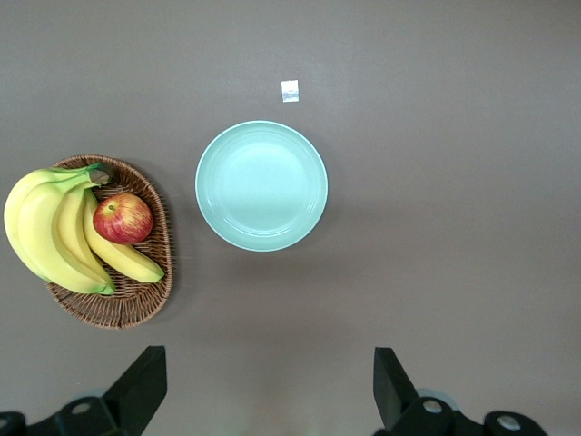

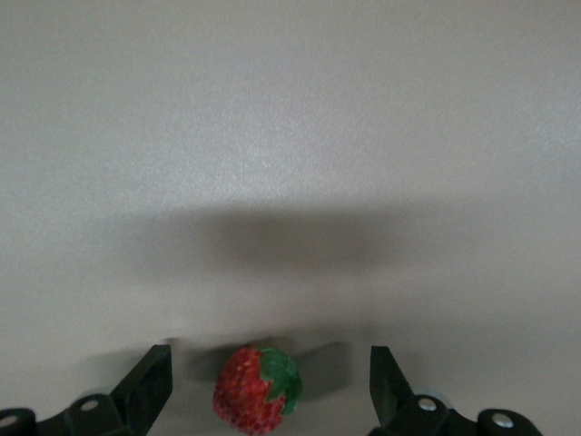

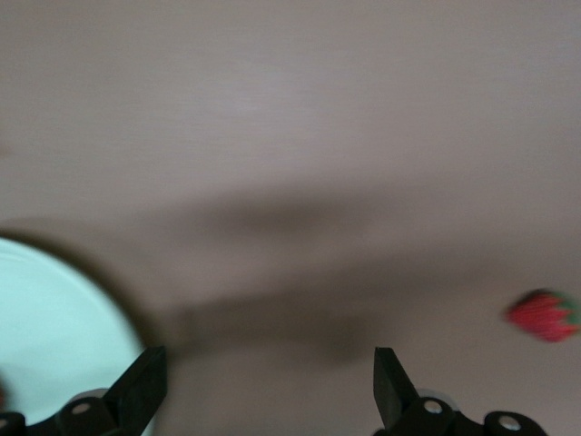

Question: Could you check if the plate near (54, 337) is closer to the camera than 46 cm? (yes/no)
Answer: yes

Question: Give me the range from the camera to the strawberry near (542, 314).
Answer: 22.2 cm

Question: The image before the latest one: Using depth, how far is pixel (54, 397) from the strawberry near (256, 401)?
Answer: 8.9 cm

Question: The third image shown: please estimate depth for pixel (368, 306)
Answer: 22.6 cm

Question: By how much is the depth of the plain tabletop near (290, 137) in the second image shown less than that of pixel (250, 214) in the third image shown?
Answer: 6.7 cm

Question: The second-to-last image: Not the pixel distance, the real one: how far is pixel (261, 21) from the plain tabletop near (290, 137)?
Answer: 4.8 cm

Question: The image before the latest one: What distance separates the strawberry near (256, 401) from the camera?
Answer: 13.1 cm

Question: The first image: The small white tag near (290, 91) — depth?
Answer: 51.6 cm

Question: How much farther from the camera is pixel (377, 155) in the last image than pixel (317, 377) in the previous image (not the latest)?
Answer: 5.9 cm

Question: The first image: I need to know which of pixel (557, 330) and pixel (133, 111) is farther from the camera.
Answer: pixel (557, 330)

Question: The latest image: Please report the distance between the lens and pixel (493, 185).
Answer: 21.7 cm

